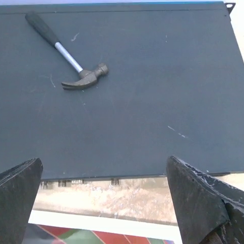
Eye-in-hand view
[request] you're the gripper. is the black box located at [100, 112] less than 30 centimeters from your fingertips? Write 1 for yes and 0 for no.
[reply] 1
